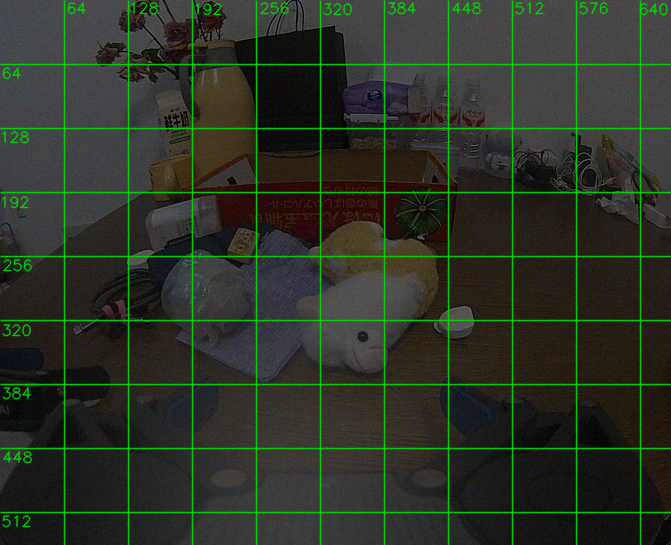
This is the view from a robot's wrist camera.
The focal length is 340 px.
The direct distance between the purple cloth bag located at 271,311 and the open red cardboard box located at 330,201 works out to 158 millimetres.
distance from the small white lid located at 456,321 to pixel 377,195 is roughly 181 millimetres
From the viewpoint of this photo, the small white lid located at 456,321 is 239 millimetres away.
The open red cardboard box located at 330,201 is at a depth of 376 millimetres.
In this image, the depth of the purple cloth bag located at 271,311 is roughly 274 millimetres.
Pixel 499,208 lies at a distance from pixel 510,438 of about 510 millimetres.
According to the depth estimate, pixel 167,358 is 234 millimetres from the camera.
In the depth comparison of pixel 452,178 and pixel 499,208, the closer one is pixel 452,178.
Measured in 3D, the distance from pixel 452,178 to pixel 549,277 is 157 millimetres.
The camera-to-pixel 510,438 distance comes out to 66 millimetres.
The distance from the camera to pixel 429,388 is 204 millimetres.
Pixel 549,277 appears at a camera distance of 315 millimetres.
